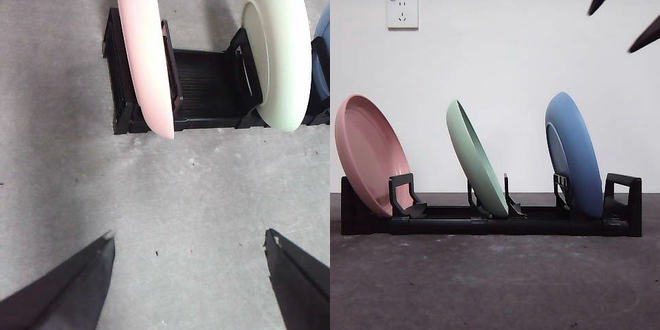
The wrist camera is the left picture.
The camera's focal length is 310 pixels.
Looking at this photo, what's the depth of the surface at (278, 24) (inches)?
Around 11.5 in.
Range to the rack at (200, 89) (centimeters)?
43.9 cm, roughly.
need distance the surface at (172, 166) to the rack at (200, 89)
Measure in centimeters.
It's about 12.3 cm.
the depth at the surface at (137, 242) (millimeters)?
I'd say 360 mm.
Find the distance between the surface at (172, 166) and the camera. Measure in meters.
Depth: 0.399 m.
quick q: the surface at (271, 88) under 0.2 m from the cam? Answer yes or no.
No
